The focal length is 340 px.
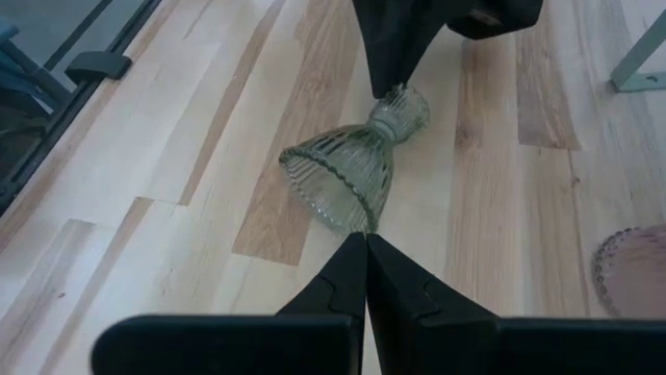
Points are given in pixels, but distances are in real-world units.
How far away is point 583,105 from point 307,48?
22.3 cm

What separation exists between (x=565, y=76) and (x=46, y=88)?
945 millimetres

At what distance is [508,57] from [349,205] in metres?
0.190

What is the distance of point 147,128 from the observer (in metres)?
0.276

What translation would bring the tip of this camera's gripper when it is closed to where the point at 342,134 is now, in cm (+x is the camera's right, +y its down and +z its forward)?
(-0.5, -5.1, 8.8)

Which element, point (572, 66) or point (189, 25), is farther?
point (189, 25)

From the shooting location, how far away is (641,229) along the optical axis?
19.6 centimetres

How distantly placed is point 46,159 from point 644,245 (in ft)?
1.382

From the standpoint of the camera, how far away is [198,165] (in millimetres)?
252

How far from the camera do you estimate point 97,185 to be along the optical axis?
25.2 cm

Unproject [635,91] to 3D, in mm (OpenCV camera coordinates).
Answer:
(220, -72, 245)

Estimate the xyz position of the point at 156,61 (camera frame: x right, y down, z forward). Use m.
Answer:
(-0.167, -0.120, 0.315)

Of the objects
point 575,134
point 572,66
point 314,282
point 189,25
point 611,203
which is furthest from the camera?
point 189,25

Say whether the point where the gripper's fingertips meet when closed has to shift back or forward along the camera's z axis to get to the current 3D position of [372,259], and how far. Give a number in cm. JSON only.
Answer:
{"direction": "back", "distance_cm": 2.4}

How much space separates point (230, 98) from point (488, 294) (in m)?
0.239

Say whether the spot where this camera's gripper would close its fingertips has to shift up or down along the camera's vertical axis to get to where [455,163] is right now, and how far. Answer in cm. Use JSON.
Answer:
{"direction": "up", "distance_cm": 3.7}

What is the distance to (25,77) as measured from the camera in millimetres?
702

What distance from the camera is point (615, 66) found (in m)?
0.258

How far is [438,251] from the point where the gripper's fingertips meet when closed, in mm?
109

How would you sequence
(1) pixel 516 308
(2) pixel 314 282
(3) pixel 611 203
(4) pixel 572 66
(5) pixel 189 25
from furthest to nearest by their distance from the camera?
1. (5) pixel 189 25
2. (4) pixel 572 66
3. (3) pixel 611 203
4. (1) pixel 516 308
5. (2) pixel 314 282

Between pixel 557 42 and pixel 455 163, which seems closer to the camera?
pixel 455 163

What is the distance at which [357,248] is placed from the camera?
9.0 cm

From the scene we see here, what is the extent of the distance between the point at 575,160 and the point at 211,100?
0.907 ft

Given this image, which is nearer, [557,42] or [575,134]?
[575,134]

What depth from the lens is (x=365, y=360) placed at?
0.587ft

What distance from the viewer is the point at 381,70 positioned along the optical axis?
21.6cm

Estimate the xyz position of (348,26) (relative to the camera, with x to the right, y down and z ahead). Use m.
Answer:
(0.013, -0.151, 0.312)
